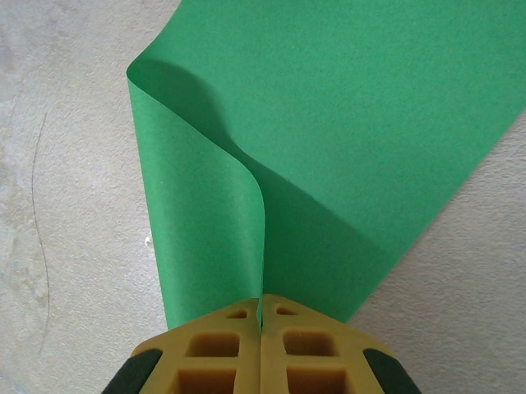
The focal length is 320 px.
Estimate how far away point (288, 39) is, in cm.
8.7
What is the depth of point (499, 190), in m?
0.076
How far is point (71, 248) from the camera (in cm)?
12.2
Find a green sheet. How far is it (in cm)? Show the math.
Position in the image: (309, 130)
Endpoints: (141, 163), (477, 163)
Size in the image = 477 - 141 = 336 px
Actual size: about 9.4 cm
Distance from the camera = focal length * actual size / size in the image = 320 * 9.4 / 336 = 9.0 cm
